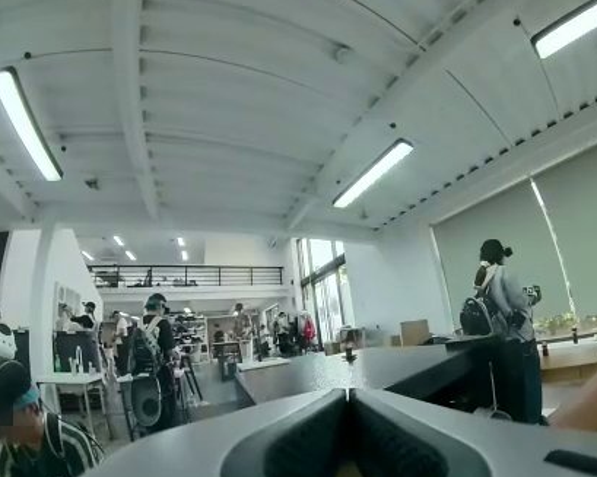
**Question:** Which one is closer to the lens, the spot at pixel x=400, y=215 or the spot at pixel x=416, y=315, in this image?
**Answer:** The spot at pixel x=416, y=315

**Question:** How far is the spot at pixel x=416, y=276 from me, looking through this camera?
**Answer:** 351cm

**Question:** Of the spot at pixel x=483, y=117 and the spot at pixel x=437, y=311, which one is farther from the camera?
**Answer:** The spot at pixel x=437, y=311

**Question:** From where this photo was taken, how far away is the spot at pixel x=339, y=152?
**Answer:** 241cm

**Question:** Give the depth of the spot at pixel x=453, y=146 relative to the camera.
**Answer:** 230cm

